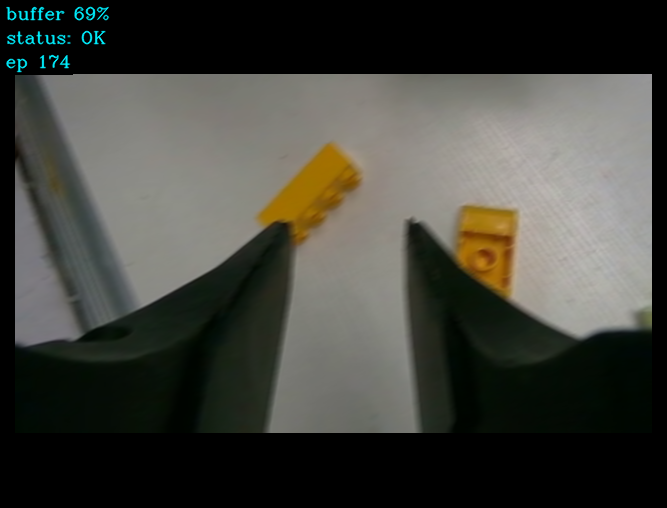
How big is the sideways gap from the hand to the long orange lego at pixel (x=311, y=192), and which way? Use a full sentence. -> The lateral move that lines the hand up with the long orange lego at pixel (x=311, y=192) is 0.03 metres left.
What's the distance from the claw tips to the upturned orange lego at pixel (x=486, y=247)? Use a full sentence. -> The straight-line distance between the gripper tips and the upturned orange lego at pixel (x=486, y=247) is 0.18 metres.
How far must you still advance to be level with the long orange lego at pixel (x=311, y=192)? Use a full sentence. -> Projected onto the approach axis, the distance from the fingertips to the long orange lego at pixel (x=311, y=192) comes to 0.12 metres.
